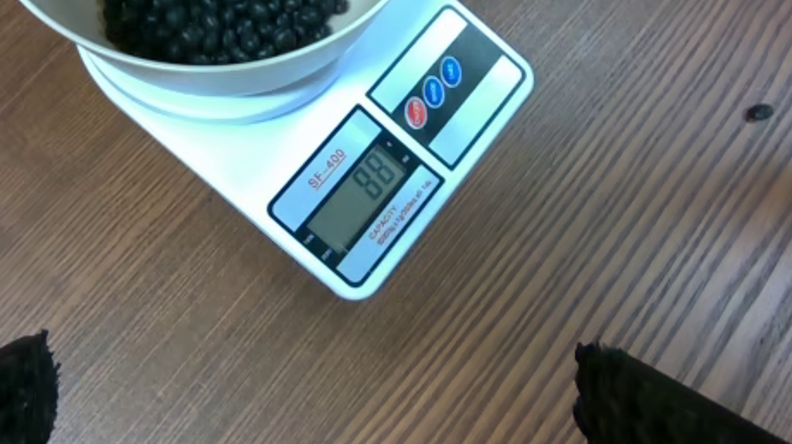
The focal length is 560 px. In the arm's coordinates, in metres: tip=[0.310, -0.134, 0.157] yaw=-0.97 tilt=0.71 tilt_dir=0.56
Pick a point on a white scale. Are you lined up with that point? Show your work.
White scale: at (340, 155)
Where the gripper would land if lowered straight down: (311, 338)
Error right in the picture ≈ 0.012 m
Error up in the picture ≈ 0.084 m
Picture right, in the arm's axes = (cos(yaw), sin(yaw)) = (cos(-0.97), sin(-0.97)) = (0.565, -0.825)
Picture up, in the arm's axes = (-sin(yaw), cos(yaw)) = (0.825, 0.565)
Move = error right × picture right + error up × picture up = 0.012 × (0.565, -0.825) + 0.084 × (0.825, 0.565) = (0.076, 0.038) m
Goal = tip + move = (0.310, -0.134) + (0.076, 0.038) = (0.386, -0.096) m
Distance to move = √(0.076² + 0.038²) = 0.085 m
Lined up (within 0.02 m)? 0.085 ≥ 0.02, so no
